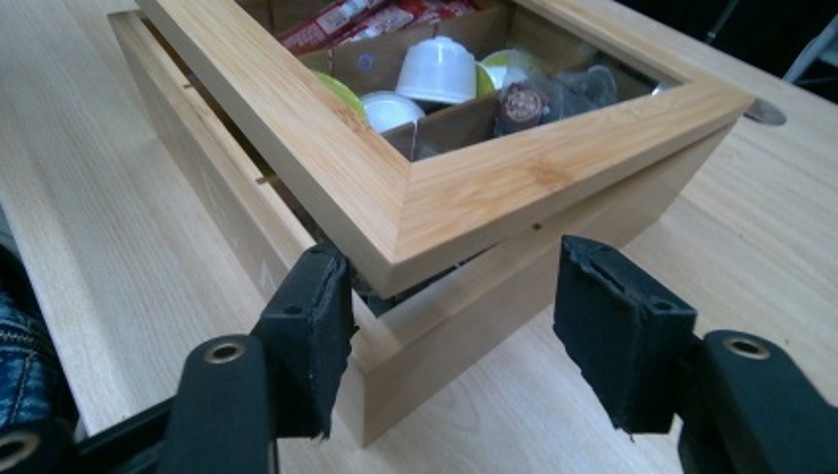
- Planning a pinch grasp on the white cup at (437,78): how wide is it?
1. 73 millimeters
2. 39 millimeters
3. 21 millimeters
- 2.
